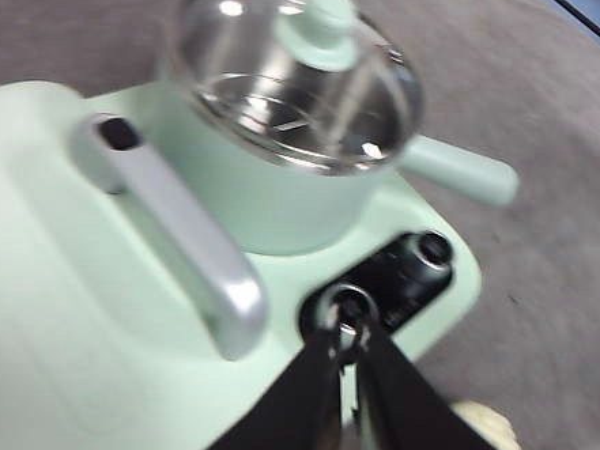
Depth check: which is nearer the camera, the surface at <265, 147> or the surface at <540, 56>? surface at <265, 147>
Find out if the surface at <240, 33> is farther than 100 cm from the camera No
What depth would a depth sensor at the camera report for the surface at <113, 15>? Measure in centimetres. 55.1
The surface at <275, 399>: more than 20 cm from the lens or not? No
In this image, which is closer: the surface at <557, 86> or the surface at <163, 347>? surface at <163, 347>
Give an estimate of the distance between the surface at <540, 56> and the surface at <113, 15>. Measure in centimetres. 53.2
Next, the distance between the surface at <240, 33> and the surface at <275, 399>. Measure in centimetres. 33.4
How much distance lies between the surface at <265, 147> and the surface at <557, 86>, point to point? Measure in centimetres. 56.8
